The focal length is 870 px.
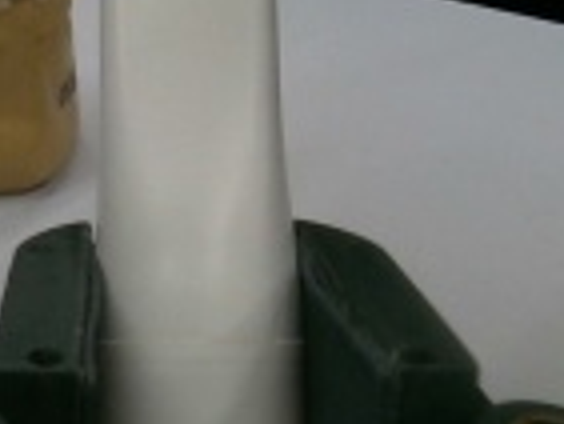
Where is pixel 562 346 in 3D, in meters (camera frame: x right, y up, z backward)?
(0.081, -0.040, -0.278)

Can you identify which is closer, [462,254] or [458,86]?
[462,254]

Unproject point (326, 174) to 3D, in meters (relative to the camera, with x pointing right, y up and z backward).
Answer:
(0.015, 0.015, -0.355)

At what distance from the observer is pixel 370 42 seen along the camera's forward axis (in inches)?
18.53

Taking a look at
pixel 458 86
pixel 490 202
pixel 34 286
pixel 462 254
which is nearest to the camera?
pixel 34 286

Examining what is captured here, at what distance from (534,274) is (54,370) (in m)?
0.263

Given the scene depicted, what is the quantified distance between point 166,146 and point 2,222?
244mm

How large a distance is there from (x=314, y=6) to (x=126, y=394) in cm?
44.9

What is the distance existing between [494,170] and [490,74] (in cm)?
9.2

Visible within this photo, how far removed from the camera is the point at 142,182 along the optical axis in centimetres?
8.5

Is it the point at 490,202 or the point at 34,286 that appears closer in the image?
the point at 34,286

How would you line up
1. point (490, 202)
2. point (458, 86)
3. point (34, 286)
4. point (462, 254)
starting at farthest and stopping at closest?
point (458, 86) > point (490, 202) > point (462, 254) > point (34, 286)

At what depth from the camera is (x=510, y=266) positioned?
312mm

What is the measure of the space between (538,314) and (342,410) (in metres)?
0.228

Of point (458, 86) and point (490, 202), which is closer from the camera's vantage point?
point (490, 202)

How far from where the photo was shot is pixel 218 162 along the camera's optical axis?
3.38 inches

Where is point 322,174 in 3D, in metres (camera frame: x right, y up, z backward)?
(0.014, 0.015, -0.355)

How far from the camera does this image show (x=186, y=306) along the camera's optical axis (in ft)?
0.268

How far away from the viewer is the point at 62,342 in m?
0.068

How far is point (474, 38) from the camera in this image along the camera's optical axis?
478mm

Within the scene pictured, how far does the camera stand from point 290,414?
0.083 meters

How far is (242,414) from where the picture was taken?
0.265ft
